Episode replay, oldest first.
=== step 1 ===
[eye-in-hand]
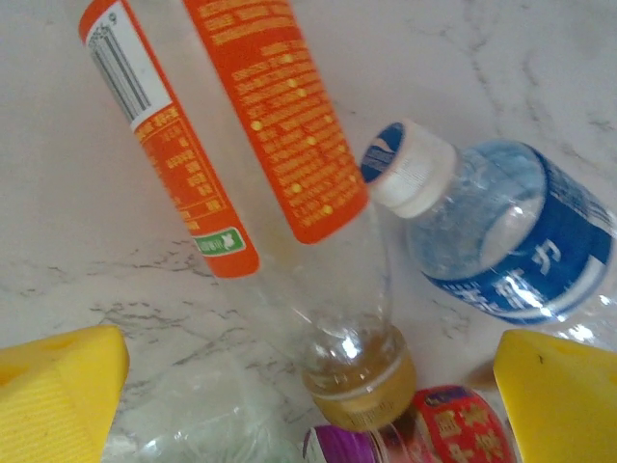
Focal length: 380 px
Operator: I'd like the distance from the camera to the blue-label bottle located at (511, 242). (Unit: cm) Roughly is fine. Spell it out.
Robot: Twelve centimetres
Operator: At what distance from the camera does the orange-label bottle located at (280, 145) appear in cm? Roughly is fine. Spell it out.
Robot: Nine centimetres
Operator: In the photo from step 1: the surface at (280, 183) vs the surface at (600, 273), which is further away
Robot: The surface at (600, 273)
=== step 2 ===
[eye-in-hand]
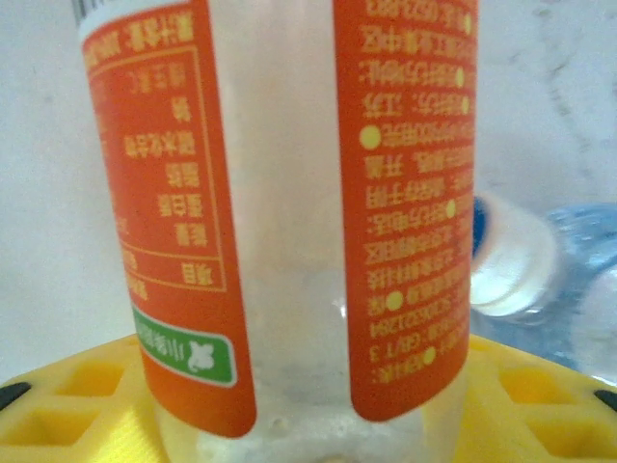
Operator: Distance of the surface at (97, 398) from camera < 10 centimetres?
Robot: Yes
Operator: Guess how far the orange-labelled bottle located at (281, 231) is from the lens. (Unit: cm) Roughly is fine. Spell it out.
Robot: Five centimetres
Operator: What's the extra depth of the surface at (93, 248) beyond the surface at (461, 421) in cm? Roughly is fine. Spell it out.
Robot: Four centimetres
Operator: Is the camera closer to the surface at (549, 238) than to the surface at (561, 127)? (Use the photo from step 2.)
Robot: Yes
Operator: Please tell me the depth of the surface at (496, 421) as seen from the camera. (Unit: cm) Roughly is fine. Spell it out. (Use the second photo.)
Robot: Six centimetres
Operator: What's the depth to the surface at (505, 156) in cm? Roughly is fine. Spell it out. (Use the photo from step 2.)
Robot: Fifteen centimetres
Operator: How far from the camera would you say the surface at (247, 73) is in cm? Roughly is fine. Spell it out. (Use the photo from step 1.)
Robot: Nine centimetres
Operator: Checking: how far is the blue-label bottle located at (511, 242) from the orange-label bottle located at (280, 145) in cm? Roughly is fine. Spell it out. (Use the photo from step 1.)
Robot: Eight centimetres
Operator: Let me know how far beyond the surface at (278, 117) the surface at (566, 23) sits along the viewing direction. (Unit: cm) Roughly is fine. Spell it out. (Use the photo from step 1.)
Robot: Twelve centimetres
